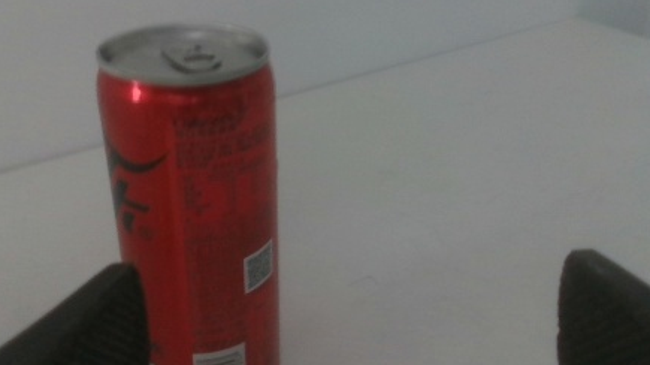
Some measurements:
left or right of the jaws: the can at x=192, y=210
left
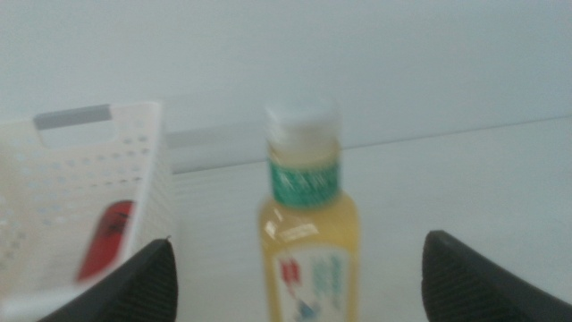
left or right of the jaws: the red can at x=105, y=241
left
